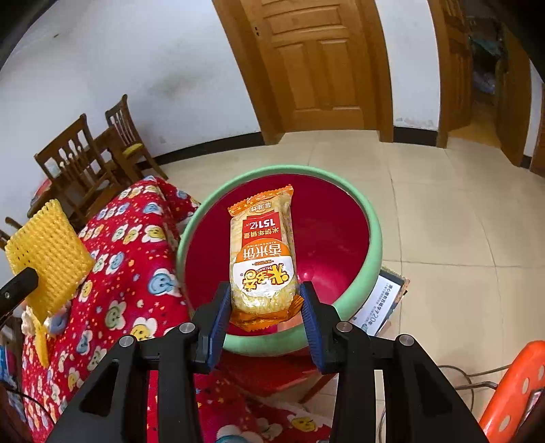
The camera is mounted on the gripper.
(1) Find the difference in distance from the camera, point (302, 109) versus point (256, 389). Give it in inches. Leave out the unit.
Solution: 50.4
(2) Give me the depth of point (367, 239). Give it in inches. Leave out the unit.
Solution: 7.6
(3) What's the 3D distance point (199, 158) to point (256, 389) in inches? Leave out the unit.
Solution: 77.4
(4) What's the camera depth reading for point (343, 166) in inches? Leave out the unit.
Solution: 45.4
